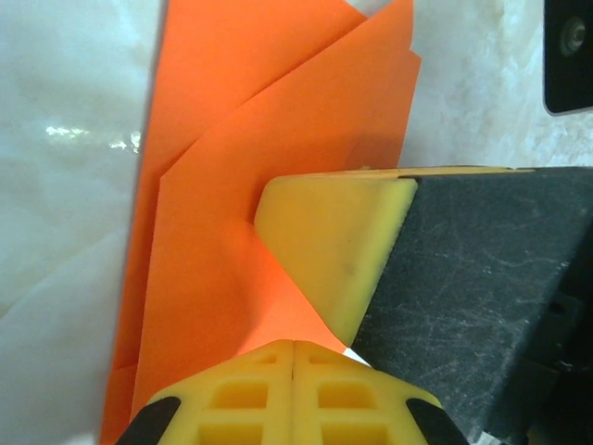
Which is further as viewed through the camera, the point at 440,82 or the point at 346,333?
the point at 440,82

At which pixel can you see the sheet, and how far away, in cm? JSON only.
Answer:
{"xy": [232, 139], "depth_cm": 8.7}

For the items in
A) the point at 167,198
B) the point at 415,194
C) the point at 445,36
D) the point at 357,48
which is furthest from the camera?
the point at 445,36

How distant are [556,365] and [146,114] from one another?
0.301 feet

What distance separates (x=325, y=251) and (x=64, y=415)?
66 millimetres

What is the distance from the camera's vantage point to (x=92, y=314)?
7.6 cm

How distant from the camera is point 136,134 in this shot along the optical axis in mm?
73

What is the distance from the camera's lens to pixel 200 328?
0.310ft

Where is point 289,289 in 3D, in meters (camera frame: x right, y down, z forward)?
(0.000, 0.020, 0.113)

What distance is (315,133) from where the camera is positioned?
10.5cm

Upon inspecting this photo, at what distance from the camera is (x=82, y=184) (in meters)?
0.069

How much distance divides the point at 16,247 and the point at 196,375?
40 millimetres

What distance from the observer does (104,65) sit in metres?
0.066

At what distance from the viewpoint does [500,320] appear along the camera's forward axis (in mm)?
62

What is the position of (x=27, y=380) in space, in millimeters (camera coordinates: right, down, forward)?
(-52, 30, 71)

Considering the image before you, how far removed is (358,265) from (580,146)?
0.347m

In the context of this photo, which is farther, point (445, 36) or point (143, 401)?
point (445, 36)

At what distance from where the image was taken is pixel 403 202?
61 millimetres
